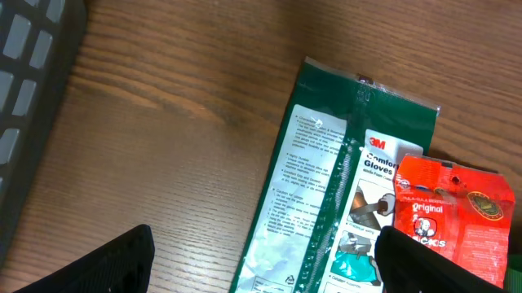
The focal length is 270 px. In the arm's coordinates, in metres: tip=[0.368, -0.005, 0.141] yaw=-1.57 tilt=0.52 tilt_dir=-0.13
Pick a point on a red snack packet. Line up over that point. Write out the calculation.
Red snack packet: pixel (455, 198)
Spot straight below the gripper: (247, 191)
Gap right in the image ~ 0.179 m
Gap up in the image ~ -0.001 m
Image right, in the arm's axes = (cos(yaw), sin(yaw)) = (cos(-1.57), sin(-1.57)) = (0.001, -1.000)
Image up, in the arm's axes = (-sin(yaw), cos(yaw)) = (1.000, 0.001)
Move = gap right * image right + gap up * image up = 0.179 * (0.001, -1.000) + (-0.001) * (1.000, 0.001) = (-0.001, -0.179) m
New position = tip + move = (0.368, -0.005) + (-0.001, -0.179) = (0.367, -0.184) m
Length of the move = sqrt((-0.001)**2 + (-0.179)**2) = 0.179 m
Already lined up (within 0.02 m)? 0.179 >= 0.02, so no
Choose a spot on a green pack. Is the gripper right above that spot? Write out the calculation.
Green pack: pixel (354, 125)
Spot straight below the gripper: (247, 191)
Gap right in the image ~ 0.098 m
Gap up in the image ~ 0.063 m
Image right, in the arm's axes = (cos(yaw), sin(yaw)) = (cos(-1.57), sin(-1.57)) = (0.001, -1.000)
Image up, in the arm's axes = (-sin(yaw), cos(yaw)) = (1.000, 0.001)
Move = gap right * image right + gap up * image up = 0.098 * (0.001, -1.000) + 0.063 * (1.000, 0.001) = (0.063, -0.098) m
New position = tip + move = (0.368, -0.005) + (0.063, -0.098) = (0.431, -0.103) m
Length of the move = sqrt(0.063**2 + (-0.098)**2) = 0.117 m
Lined up (within 0.02 m)? 0.117 >= 0.02, so no
